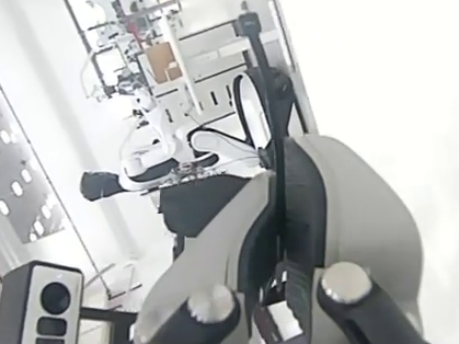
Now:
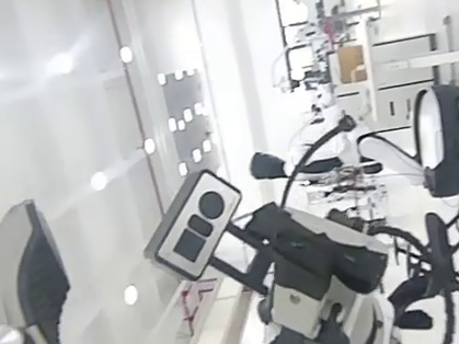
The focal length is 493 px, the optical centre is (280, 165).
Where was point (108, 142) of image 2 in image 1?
out of view
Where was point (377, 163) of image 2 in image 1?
[212, 154]
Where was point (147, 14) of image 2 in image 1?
out of view
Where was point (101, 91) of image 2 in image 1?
out of view
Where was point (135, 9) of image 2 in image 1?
out of view
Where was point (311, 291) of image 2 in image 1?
moved
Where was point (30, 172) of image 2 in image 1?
out of view
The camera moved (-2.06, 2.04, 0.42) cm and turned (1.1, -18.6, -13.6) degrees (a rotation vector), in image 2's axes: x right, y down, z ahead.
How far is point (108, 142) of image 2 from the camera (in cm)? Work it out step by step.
Match in image 1: out of view, so can't triangulate
Depth: about 649.9 cm
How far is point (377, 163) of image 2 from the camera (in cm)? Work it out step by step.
Match in image 1: (212, 154)
Lens distortion: small
Without the rotation = (212, 154) rotated by (-1.1, 18.6, 13.6) degrees = (375, 167)
Disparity in y = 167 - 163 = 4 px, too small to triangulate
Depth: about 320.2 cm
